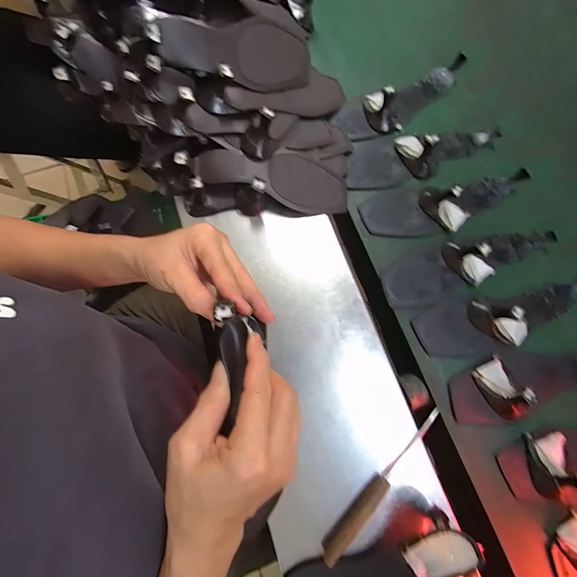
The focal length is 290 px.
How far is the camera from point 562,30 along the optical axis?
0.493m

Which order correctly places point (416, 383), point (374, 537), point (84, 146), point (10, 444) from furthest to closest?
point (84, 146), point (416, 383), point (374, 537), point (10, 444)

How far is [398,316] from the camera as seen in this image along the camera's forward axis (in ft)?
1.281

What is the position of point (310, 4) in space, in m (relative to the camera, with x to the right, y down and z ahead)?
(0.037, -0.478, 0.488)

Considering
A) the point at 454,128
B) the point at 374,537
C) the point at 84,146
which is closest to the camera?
the point at 374,537

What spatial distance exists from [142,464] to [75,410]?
0.061 meters

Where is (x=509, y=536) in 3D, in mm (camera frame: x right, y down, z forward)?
(253, 284, 331)

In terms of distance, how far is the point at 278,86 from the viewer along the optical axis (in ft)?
1.367

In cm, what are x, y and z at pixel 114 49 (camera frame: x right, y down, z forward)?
(-23.8, -32.7, 39.6)

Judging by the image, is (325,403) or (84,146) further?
(84,146)

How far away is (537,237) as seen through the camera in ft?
1.340

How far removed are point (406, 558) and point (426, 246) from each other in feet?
1.182

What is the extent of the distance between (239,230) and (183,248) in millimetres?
168

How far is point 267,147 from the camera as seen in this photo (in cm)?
38.1

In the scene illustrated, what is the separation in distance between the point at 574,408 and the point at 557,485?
0.306 feet

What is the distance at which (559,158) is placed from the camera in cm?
44.2

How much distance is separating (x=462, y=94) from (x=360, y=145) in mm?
193

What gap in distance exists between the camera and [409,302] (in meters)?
0.394

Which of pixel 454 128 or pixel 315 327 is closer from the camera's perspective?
pixel 315 327

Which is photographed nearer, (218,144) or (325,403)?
(325,403)

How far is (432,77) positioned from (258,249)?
1.352ft

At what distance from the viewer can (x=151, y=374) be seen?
0.947 feet

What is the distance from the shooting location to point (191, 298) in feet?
0.773
